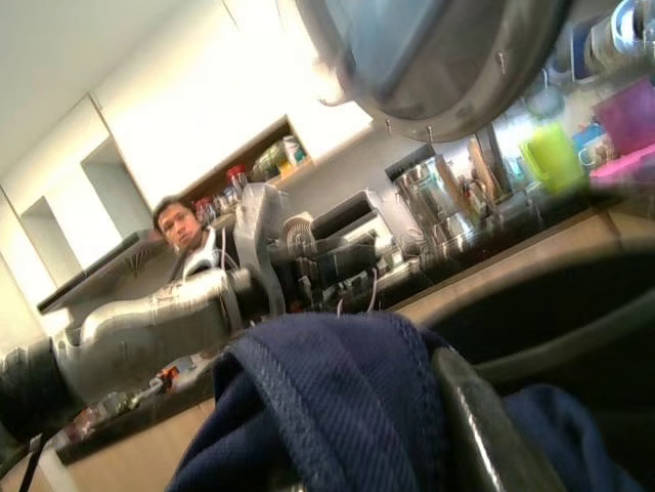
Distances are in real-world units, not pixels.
**How distant is pixel (229, 289) from pixel (309, 369)?**
Approximately 252 mm

**checking depth order, pixel (229, 289) or pixel (392, 345) nearer the camera?**
Pixel (392, 345)

**Is pixel (309, 369) at less than 27 mm from the camera?**
Nope

**Estimate the camera's range to pixel (166, 297).**
Approximately 310 mm

**What's nearer the camera in this picture, pixel (193, 446) or pixel (299, 429)?**
Pixel (299, 429)

**Can you tell how far pixel (68, 402) is from the camera?**
Approximately 304 mm

**What's the length of the vector from pixel (166, 297) to pixel (392, 345)?**
Approximately 269 mm

**Give the 3D distance separating pixel (193, 446) and pixel (299, 429).**
Approximately 36 mm

